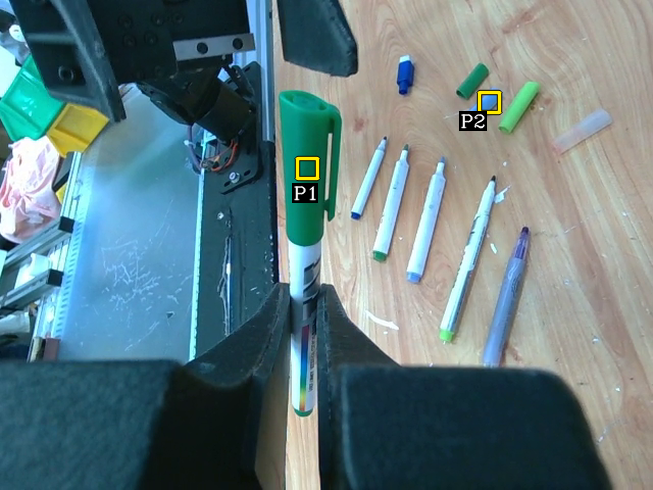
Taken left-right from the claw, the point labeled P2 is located 5.7 inches to the right.
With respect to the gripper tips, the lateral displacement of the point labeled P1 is 0.1 inches to the right.
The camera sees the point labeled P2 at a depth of 13.0 inches.
